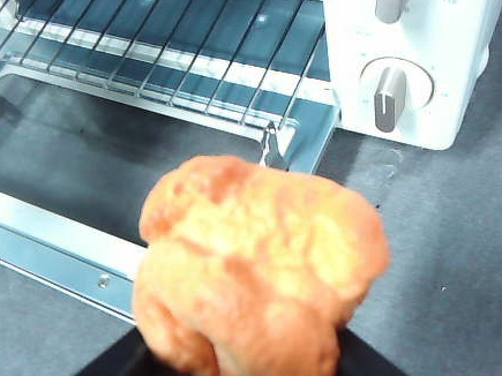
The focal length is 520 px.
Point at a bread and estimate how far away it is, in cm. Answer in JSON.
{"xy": [264, 258], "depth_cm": 9.7}
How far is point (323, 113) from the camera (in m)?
0.315
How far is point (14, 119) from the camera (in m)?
0.429
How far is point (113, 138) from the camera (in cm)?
39.6
